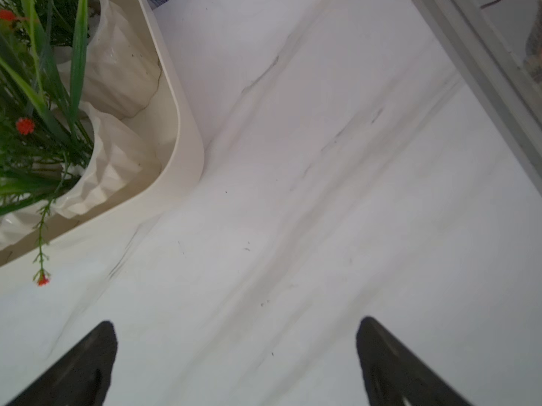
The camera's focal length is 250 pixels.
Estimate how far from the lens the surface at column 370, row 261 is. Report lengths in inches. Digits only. 8.5
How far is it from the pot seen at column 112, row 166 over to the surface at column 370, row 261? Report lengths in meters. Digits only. 0.219
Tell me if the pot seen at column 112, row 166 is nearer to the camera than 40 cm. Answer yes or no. yes
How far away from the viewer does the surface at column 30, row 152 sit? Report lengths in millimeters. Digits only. 139
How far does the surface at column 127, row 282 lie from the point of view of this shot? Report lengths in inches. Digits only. 9.1
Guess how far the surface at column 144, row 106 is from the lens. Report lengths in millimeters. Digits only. 253
